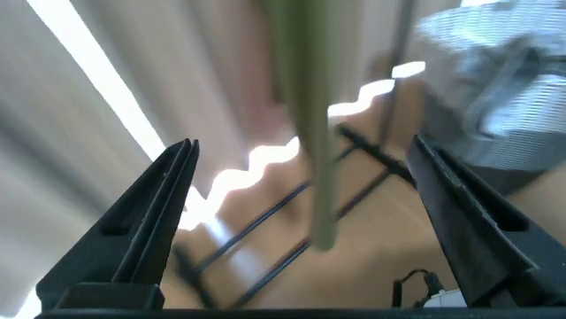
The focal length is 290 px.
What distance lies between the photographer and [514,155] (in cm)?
67.1

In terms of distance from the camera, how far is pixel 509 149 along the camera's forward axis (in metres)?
0.660

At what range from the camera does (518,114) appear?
1.839 feet

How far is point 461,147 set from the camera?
725 millimetres

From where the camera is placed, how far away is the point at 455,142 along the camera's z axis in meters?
0.731
